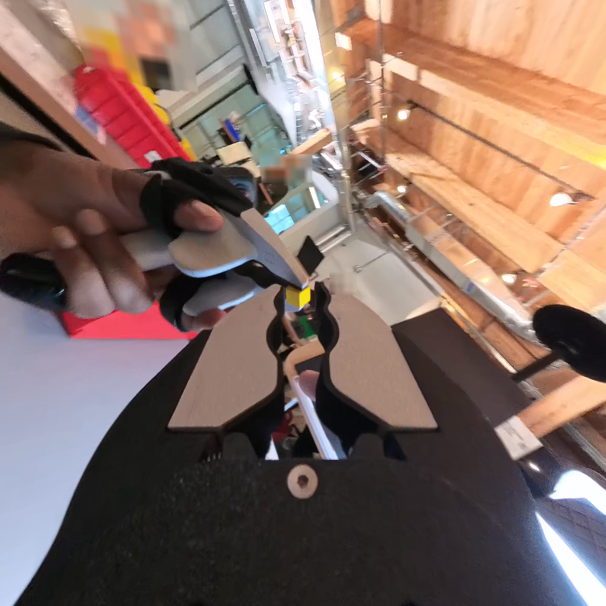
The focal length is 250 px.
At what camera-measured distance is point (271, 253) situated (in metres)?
0.145

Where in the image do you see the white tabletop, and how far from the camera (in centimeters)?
(65, 393), 27.7 centimeters

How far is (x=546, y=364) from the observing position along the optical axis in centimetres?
114.9

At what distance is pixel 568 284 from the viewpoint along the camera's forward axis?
97.03 inches

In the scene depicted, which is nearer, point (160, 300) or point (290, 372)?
point (160, 300)

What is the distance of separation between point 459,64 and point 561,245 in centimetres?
203.7

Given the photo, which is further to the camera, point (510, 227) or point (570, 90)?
point (510, 227)

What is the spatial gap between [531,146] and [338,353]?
3462 millimetres

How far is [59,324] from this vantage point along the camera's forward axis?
0.313 metres

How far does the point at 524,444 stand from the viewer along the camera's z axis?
2.071m

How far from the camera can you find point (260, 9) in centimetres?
441.3

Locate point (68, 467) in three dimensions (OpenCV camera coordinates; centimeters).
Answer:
(-22.4, 15.7, 24.3)

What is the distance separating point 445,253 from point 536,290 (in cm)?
106.3

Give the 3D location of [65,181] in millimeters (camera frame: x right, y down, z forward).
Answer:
(-124, -63, 133)

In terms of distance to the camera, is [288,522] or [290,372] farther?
[290,372]

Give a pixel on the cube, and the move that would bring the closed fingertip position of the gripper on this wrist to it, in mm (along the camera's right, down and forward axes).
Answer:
(297, 296), offset (-2, 5, 3)

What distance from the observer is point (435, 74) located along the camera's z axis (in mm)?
2413

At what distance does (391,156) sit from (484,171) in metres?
1.353

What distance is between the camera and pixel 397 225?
4550mm
